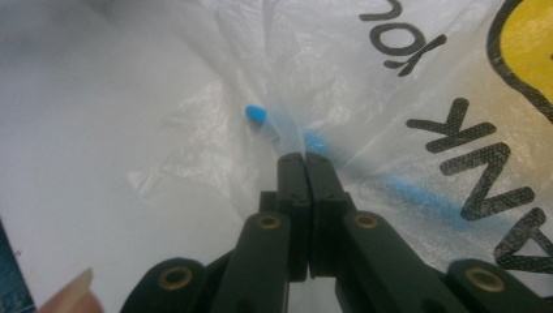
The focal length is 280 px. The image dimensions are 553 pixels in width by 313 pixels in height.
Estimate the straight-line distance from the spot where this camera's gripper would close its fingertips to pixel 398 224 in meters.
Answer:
0.053

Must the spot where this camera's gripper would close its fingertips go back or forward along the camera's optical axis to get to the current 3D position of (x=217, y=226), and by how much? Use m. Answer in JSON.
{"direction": "forward", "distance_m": 0.033}

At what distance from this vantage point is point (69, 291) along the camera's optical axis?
0.458 ft

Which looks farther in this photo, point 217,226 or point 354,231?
point 217,226

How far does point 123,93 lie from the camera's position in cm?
18.1

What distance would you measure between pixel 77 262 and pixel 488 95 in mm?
240

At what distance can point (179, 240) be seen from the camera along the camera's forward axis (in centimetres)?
14.4

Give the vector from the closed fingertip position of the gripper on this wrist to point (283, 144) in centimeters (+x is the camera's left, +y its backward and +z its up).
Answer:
(0.5, -4.2, 1.6)

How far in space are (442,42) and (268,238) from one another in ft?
0.575

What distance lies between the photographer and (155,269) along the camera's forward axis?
0.191 feet

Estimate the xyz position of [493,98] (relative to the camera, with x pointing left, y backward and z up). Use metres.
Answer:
(-0.122, -0.157, 0.033)

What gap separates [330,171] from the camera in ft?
0.317

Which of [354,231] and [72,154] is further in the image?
[72,154]

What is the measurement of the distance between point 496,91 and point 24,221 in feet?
0.898

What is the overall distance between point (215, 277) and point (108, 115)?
0.155 meters

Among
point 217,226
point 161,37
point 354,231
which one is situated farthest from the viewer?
point 161,37

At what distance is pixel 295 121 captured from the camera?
0.526 feet

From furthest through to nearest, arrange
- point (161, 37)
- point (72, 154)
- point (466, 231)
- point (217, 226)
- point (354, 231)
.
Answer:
point (161, 37) → point (72, 154) → point (217, 226) → point (466, 231) → point (354, 231)

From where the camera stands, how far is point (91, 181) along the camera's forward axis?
161mm

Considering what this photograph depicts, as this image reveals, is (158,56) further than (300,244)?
Yes

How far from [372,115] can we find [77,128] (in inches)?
7.01

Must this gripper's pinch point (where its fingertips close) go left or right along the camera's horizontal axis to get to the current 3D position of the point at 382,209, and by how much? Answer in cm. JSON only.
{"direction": "right", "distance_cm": 4.1}

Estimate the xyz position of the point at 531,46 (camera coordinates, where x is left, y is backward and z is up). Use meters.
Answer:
(-0.152, -0.167, 0.066)

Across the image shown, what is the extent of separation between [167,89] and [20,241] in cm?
11.6

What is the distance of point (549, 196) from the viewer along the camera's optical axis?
0.120 m

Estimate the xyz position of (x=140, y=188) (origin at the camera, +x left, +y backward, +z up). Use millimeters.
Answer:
(75, -156, -17)

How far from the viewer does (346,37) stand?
18.4cm
